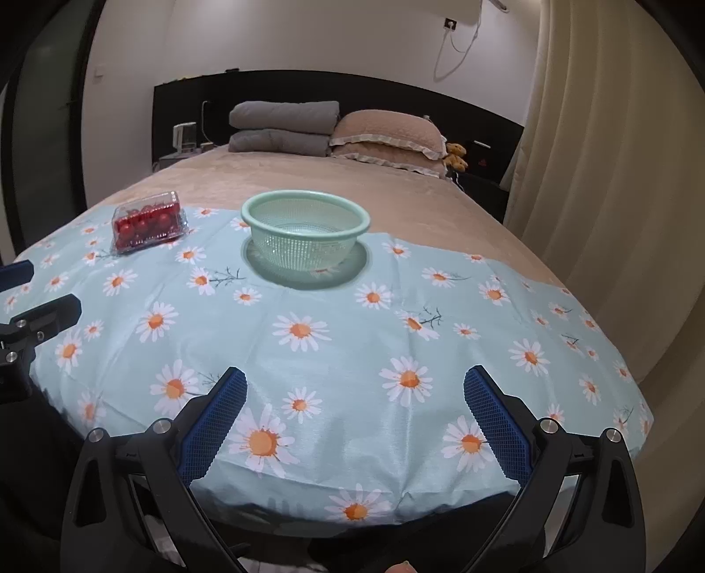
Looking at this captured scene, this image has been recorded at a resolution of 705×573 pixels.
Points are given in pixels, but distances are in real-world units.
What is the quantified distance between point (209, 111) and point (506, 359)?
7.526 feet

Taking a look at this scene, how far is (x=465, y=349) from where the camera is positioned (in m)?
0.32

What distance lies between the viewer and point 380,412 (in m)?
0.24

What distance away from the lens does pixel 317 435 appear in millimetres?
216

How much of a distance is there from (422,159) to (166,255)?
1404mm

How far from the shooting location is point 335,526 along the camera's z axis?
171 mm

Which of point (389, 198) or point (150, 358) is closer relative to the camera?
point (150, 358)

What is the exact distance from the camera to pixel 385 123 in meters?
1.32

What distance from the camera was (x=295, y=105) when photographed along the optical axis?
1.26 metres

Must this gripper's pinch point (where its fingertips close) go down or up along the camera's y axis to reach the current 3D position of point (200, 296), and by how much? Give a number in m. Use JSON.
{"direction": "up", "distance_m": 0.032}

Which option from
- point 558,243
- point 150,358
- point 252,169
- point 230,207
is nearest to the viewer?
point 150,358

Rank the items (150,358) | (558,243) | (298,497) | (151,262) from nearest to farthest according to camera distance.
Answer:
(298,497) → (150,358) → (151,262) → (558,243)

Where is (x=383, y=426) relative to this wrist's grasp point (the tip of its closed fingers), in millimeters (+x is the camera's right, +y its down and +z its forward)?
(28, 86, 99)

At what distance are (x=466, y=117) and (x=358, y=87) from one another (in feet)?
2.59

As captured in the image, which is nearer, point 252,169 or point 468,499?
point 468,499

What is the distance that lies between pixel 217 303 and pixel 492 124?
212.2 centimetres

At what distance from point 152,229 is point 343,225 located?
368 mm

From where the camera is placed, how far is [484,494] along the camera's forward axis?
0.18 meters

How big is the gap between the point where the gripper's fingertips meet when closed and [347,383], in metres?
0.14

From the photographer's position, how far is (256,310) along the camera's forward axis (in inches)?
12.70

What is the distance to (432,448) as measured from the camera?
215 mm

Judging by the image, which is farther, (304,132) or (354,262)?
(304,132)

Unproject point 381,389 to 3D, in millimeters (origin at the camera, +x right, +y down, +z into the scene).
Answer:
(30, 96, 259)

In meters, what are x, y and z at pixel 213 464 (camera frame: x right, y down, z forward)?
(-0.118, 0.146, 0.176)

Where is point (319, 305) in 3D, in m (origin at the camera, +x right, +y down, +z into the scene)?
(-0.042, 0.016, 0.354)

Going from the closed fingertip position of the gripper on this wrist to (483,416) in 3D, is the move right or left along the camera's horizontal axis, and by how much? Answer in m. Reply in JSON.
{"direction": "right", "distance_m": 0.050}

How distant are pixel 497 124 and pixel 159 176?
2.13m
